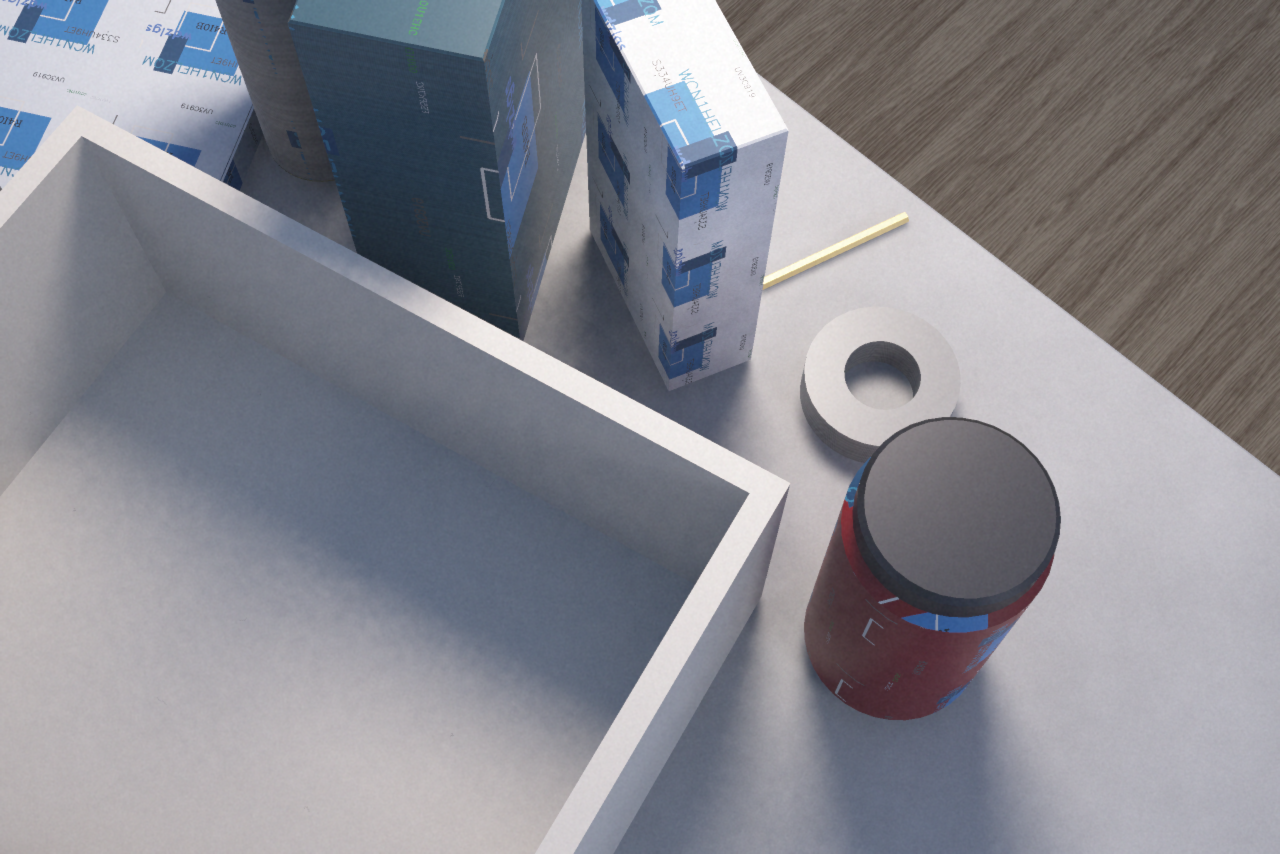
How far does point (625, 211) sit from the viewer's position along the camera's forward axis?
617 millimetres

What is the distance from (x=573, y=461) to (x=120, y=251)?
0.210 meters

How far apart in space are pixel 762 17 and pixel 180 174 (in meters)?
1.433

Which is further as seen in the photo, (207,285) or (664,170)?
(207,285)

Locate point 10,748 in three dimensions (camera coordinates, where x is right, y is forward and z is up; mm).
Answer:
(-241, 598, -123)

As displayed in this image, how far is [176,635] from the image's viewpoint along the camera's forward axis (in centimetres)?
61.7

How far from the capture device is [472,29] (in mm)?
498

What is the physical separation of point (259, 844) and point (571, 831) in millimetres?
169

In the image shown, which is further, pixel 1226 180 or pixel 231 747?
pixel 1226 180

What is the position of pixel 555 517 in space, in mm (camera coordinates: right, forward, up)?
(-35, 640, -37)

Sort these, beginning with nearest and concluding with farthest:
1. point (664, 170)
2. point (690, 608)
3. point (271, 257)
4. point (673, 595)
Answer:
1. point (690, 608)
2. point (664, 170)
3. point (271, 257)
4. point (673, 595)

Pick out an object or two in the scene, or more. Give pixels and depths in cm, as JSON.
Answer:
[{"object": "box", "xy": [680, 177], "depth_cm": 51.9}]

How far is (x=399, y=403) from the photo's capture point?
25.09 inches

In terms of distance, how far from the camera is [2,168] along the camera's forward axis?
0.685 meters

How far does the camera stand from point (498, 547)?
63.4cm

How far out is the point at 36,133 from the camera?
0.693 metres

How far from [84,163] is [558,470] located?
212mm

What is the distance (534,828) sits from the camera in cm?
58.8
